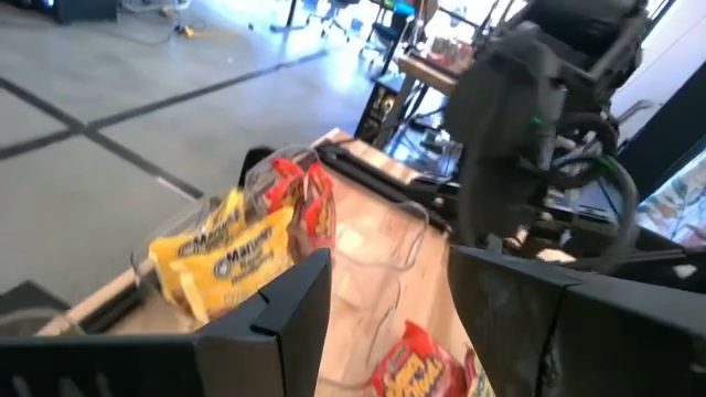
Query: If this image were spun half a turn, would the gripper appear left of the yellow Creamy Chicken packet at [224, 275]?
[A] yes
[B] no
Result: A
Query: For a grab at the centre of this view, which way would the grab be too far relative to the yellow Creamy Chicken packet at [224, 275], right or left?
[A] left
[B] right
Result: B
